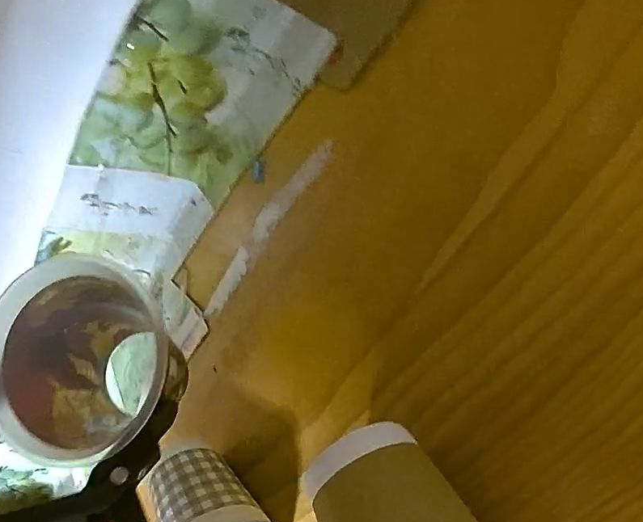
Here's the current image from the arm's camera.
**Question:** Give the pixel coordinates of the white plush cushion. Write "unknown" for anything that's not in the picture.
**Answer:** unknown

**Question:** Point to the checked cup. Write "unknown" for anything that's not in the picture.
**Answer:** (208, 511)

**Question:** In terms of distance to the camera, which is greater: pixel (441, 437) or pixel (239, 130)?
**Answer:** pixel (239, 130)

